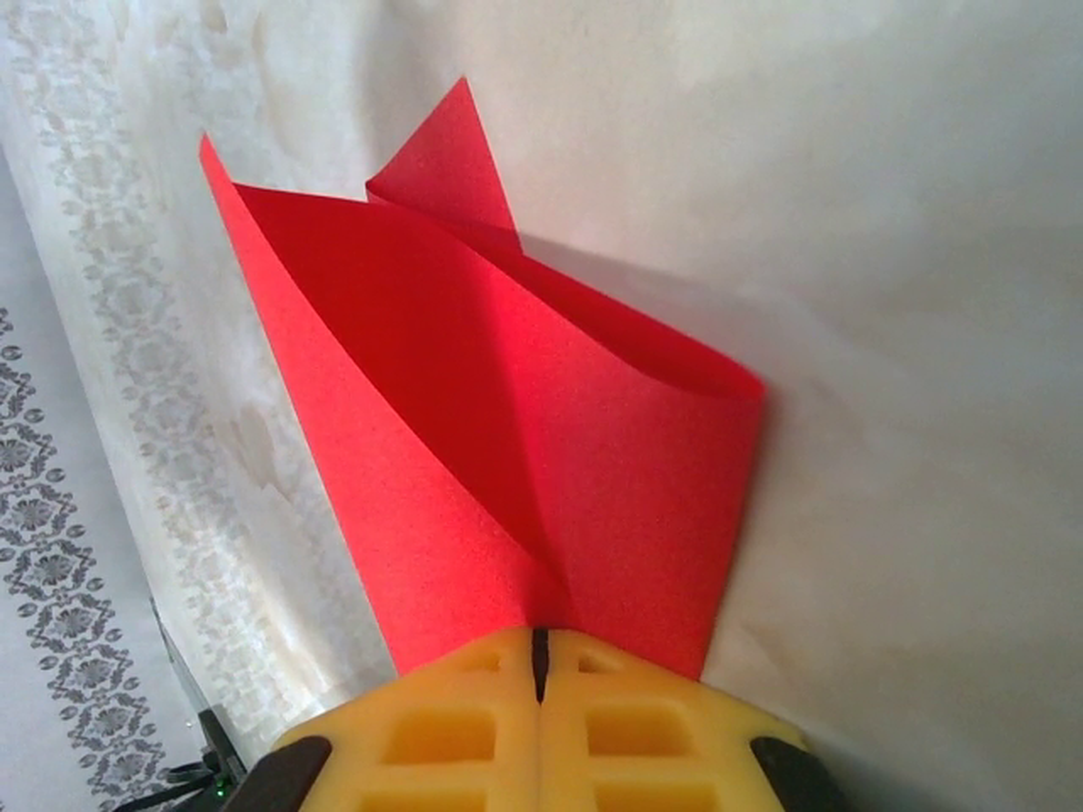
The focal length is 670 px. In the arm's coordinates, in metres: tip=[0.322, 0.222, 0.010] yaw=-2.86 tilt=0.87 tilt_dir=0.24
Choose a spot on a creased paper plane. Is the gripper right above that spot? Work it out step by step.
Creased paper plane: at (508, 459)
Where the gripper would land: (560, 655)
Error right in the image ≈ -0.003 m
Error up in the image ≈ 0.032 m
Image right, in the arm's axes = (cos(yaw), sin(yaw)) = (cos(-2.86), sin(-2.86)) = (-0.961, -0.278)
Image up, in the arm's axes = (-sin(yaw), cos(yaw)) = (0.278, -0.961)
Move = error right * image right + error up * image up = -0.003 * (-0.961, -0.278) + 0.032 * (0.278, -0.961) = (0.012, -0.030) m
Target = tip + move = (0.322, 0.222) + (0.012, -0.030) = (0.334, 0.192) m
Distance to move = sqrt(0.012^2 + (-0.030)^2) = 0.032 m
Lined up (within 0.02 m)? 0.032 >= 0.02, so no
